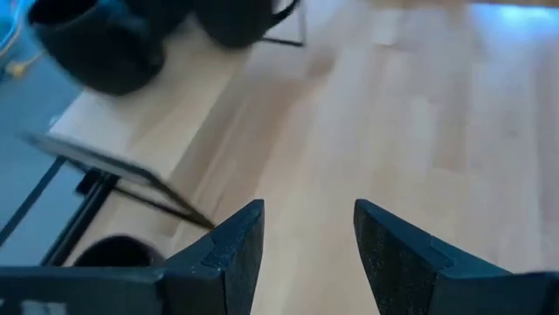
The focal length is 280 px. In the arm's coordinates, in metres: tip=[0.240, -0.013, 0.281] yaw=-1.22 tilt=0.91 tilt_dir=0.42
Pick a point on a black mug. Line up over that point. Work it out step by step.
Black mug: pixel (100, 40)
Spot straight below the gripper: (313, 298)
Gap right in the picture ≈ -0.196 m
Gap up in the picture ≈ 0.205 m
Picture right, in the arm's axes = (cos(yaw), sin(yaw)) = (cos(-1.22), sin(-1.22)) = (0.344, -0.939)
Picture up, in the arm's axes = (-sin(yaw), cos(yaw)) = (0.939, 0.344)
Move = gap right · picture right + gap up · picture up = -0.196 · (0.344, -0.939) + 0.205 · (0.939, 0.344) = (0.125, 0.255) m
Goal = tip + move = (0.240, -0.013) + (0.125, 0.255) = (0.365, 0.242) m
Length of the move = √(0.125² + 0.255²) = 0.284 m
Already lined up (within 0.02 m)? 0.284 ≥ 0.02, so no
